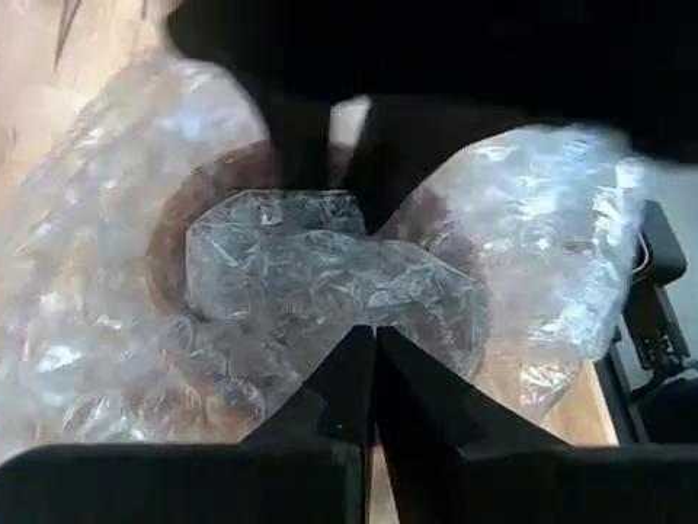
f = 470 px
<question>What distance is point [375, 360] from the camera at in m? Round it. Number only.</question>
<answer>0.09</answer>
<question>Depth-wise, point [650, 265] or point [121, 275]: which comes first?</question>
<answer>point [121, 275]</answer>
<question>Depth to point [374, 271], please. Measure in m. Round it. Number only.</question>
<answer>0.12</answer>
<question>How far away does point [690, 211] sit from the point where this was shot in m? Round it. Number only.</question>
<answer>1.55</answer>
